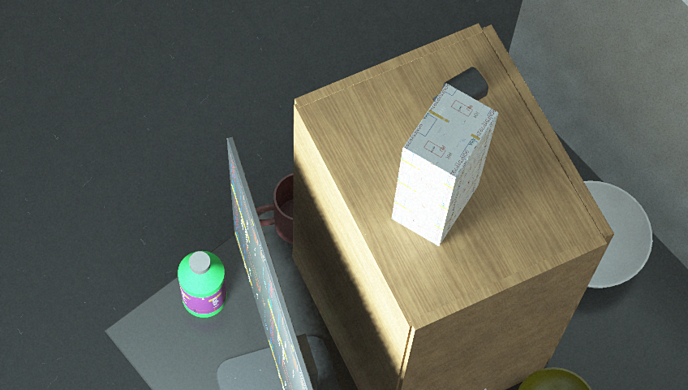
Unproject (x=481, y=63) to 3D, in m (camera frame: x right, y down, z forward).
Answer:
(0.170, -0.162, 1.912)

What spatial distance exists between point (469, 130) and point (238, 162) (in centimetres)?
39.4

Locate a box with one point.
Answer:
(443,163)

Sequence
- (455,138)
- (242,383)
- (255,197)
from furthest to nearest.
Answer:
(255,197) > (242,383) > (455,138)

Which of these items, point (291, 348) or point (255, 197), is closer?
point (291, 348)

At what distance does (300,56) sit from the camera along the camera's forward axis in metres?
3.500

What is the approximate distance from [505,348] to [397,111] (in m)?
0.380

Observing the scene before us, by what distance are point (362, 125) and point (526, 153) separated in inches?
7.91

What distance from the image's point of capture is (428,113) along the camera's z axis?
5.458 ft

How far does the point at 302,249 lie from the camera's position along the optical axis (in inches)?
88.03

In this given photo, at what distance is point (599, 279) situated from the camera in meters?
2.335

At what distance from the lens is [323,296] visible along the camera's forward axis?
2.228 metres

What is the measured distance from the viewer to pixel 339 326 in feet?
7.224

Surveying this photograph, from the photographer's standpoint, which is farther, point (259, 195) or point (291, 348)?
point (259, 195)

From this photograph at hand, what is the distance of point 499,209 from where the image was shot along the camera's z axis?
1834mm

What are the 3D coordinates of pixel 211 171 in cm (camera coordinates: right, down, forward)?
(-28.9, -5.2, 337.9)

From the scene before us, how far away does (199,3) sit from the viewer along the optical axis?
11.633 feet

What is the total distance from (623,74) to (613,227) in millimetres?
234
